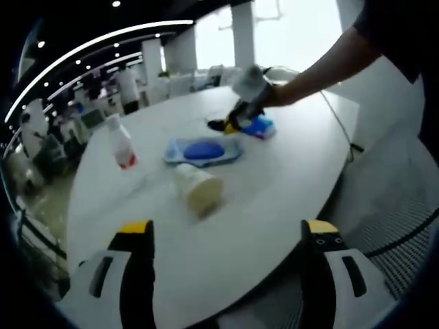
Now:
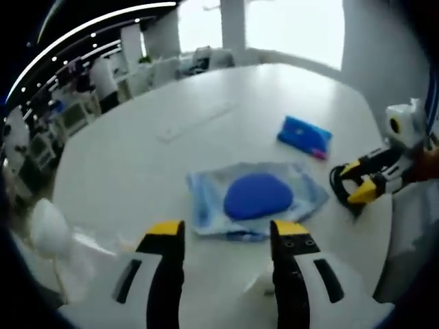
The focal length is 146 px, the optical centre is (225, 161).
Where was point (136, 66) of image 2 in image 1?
[155, 80]
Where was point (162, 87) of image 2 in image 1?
[174, 99]
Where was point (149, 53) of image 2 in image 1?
[169, 68]
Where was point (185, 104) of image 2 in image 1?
[186, 111]
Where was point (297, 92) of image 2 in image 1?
hidden
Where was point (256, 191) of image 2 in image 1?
[203, 147]
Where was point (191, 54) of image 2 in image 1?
[206, 71]
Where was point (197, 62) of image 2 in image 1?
[210, 79]
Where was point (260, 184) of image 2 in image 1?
[207, 145]
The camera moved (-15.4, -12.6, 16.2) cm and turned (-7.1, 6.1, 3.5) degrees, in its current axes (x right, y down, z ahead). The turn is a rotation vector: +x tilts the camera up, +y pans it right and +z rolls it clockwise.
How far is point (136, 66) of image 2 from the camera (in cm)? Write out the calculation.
Match in image 1: (155, 80)
Lens distortion: too large to triangulate
Depth: about 327.9 cm
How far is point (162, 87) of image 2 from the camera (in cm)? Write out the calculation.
Match in image 1: (174, 99)
Lens distortion: too large to triangulate
Depth: about 73.7 cm
